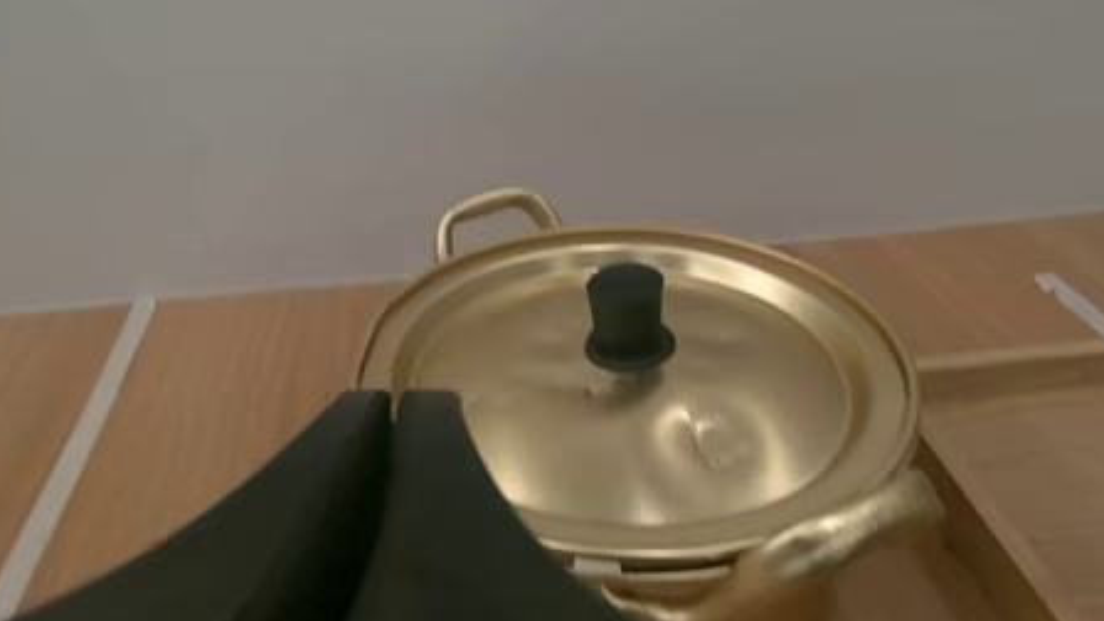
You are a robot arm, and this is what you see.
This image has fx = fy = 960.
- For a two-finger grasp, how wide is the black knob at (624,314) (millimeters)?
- Roughly 20 mm.
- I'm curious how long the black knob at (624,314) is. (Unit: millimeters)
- 33 mm end to end.
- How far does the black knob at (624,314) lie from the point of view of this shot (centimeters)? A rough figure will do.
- Close to 28 cm.
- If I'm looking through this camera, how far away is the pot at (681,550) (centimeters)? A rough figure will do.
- Roughly 22 cm from the viewpoint.
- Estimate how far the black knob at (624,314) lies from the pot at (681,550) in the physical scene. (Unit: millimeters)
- It's about 77 mm.
